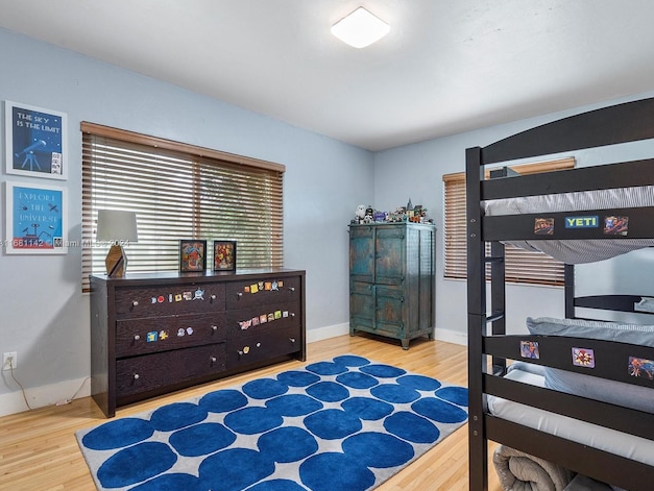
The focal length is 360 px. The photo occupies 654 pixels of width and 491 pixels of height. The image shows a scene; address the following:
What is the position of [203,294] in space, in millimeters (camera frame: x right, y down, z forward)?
(-926, 369, 2725)

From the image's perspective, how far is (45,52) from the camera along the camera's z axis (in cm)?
242

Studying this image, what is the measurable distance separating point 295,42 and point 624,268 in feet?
10.4

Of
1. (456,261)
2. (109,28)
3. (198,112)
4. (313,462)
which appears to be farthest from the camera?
(456,261)

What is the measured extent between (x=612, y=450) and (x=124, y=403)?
264 cm

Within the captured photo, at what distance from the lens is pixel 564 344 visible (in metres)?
1.27

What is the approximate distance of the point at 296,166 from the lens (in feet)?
13.1

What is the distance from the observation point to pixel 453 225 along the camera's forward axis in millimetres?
4156

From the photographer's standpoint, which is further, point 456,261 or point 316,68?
point 456,261

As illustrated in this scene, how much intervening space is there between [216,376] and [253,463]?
1247 millimetres

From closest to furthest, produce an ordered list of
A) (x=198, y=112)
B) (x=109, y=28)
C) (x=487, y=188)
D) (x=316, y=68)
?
(x=487, y=188)
(x=109, y=28)
(x=316, y=68)
(x=198, y=112)

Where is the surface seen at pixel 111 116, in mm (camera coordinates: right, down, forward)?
(-1613, -967, 2705)

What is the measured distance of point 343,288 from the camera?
449cm

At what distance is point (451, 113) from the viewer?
3476 mm

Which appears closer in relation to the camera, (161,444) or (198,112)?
(161,444)

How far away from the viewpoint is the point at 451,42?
2295 millimetres

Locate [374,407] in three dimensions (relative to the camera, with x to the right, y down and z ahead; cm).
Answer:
(32, 107, 239)

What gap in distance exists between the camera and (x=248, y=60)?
257cm

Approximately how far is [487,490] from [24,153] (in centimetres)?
319

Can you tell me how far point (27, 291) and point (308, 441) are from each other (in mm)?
2041

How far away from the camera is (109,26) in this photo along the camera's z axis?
219 centimetres

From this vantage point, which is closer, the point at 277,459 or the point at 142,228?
the point at 277,459

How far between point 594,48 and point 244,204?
2.98 metres
